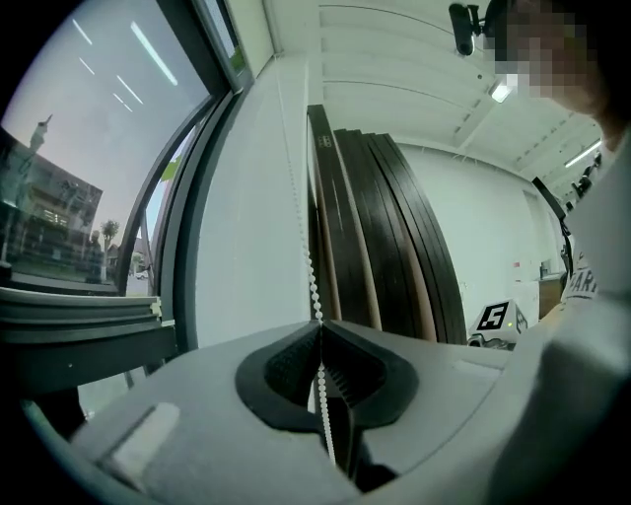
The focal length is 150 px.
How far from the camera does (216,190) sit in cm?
31.4

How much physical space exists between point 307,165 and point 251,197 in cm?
15.4

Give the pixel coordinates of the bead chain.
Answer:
(313, 286)

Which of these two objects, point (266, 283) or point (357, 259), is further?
point (357, 259)

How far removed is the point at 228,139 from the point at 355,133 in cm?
49.0

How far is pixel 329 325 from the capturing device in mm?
96

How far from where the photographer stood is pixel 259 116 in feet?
1.177

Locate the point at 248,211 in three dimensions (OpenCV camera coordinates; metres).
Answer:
(-0.144, -0.083, 0.293)

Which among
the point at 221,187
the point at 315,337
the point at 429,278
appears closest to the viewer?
the point at 315,337

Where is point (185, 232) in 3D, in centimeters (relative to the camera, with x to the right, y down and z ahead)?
(-28.9, -4.1, 26.4)

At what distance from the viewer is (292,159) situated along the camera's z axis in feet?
1.013

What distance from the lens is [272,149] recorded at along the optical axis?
1.054ft

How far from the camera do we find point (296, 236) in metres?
0.274

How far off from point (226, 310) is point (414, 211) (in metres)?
0.591

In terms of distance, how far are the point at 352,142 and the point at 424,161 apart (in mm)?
1673

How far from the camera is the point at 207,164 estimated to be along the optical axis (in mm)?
297

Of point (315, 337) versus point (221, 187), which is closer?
point (315, 337)

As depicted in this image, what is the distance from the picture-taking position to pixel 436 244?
40.8 cm
